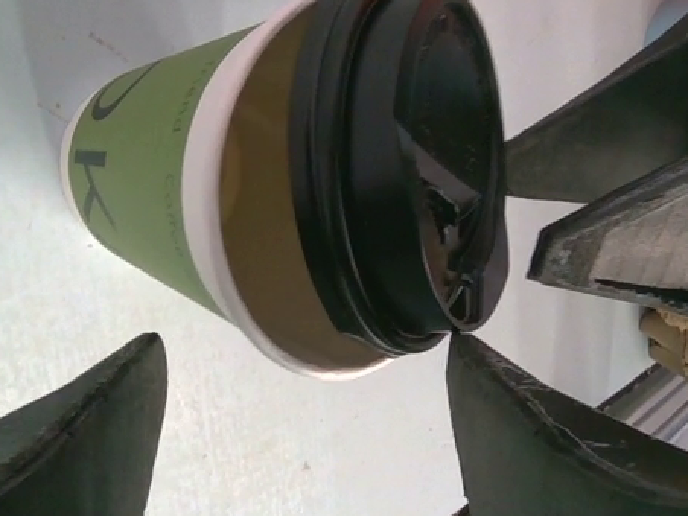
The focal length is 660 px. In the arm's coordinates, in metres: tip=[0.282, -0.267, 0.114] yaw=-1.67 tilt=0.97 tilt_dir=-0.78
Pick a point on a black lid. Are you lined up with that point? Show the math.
Black lid: pixel (396, 107)
Spot straight below the gripper: (102, 280)
Error right in the image ≈ -0.011 m (measured in the arm's xy plane; from this camera angle, the point appears right of the landing spot)
Error up in the image ≈ 0.051 m
Image right, in the arm's axes = (cos(yaw), sin(yaw)) = (cos(-1.67), sin(-1.67)) = (-0.099, -0.995)
Image up, in the arm's axes = (-sin(yaw), cos(yaw)) = (0.995, -0.099)
Move = error right × image right + error up × image up = -0.011 × (-0.099, -0.995) + 0.051 × (0.995, -0.099) = (0.052, 0.006) m
New position = tip + move = (0.282, -0.267) + (0.052, 0.006) = (0.334, -0.261) m
Length of the move = √(0.052² + 0.006²) = 0.052 m
Lined up (within 0.02 m)? 0.052 ≥ 0.02, so no
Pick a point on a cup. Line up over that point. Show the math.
Cup: pixel (283, 172)
Spot straight below the gripper: (102, 280)
Error right in the image ≈ -0.022 m (measured in the arm's xy plane; from this camera angle, the point appears right of the landing spot)
Error up in the image ≈ 0.040 m
Image right, in the arm's axes = (cos(yaw), sin(yaw)) = (cos(-1.67), sin(-1.67)) = (-0.099, -0.995)
Image up, in the arm's axes = (-sin(yaw), cos(yaw)) = (0.995, -0.099)
Move = error right × image right + error up × image up = -0.022 × (-0.099, -0.995) + 0.040 × (0.995, -0.099) = (0.042, 0.018) m
New position = tip + move = (0.282, -0.267) + (0.042, 0.018) = (0.324, -0.249) m
Length of the move = √(0.042² + 0.018²) = 0.046 m
Lined up before the move (within 0.02 m)? 0.046 ≥ 0.02, so no
